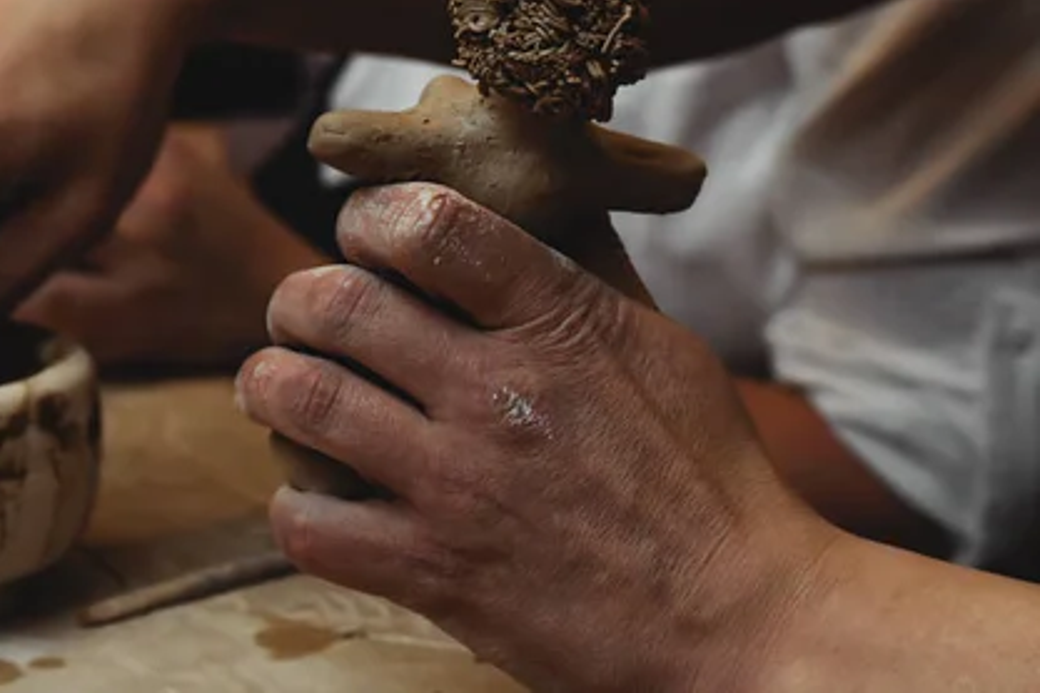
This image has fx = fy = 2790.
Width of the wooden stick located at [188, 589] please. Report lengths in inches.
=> Around 0.3in, I'd say.
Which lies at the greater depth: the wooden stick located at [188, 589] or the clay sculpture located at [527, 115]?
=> It's the wooden stick.
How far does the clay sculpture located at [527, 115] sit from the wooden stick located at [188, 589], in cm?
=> Straight line: 21.7cm.
